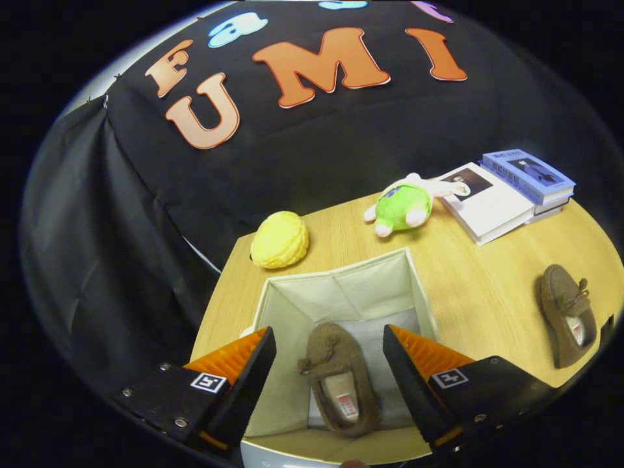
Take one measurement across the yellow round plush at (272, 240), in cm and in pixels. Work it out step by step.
Actual span ≈ 14.4 cm
Edges: (252, 240), (309, 240)
Apparent span = 309 − 252 = 57 px
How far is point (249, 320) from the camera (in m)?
0.434
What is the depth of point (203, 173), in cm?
70.5
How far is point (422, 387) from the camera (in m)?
0.065
